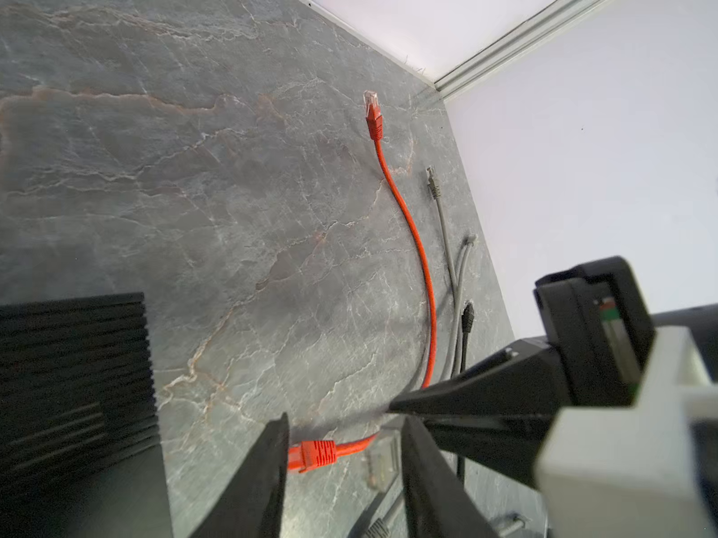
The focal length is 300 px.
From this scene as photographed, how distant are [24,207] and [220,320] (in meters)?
0.085

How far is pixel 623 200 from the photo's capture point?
1.816ft

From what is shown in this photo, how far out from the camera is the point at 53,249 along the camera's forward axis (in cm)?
10.7

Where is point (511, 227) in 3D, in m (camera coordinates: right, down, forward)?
(0.310, -0.079, 0.646)

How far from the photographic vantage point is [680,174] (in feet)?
1.687

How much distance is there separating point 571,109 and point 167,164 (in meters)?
0.662

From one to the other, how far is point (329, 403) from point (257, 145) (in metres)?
0.168

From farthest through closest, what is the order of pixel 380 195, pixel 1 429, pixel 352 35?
1. pixel 352 35
2. pixel 380 195
3. pixel 1 429

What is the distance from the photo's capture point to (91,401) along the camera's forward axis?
89mm

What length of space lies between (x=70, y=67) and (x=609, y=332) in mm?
236

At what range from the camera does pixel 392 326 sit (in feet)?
0.919

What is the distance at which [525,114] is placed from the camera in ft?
1.948

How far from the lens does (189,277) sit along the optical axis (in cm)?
14.6

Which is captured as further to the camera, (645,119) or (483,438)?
(645,119)

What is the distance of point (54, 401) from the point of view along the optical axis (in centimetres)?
8.2

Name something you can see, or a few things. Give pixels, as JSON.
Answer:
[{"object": "red cable", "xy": [416, 233]}]

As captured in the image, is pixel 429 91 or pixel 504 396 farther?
pixel 429 91

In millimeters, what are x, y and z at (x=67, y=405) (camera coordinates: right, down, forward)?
(-86, 38, 84)
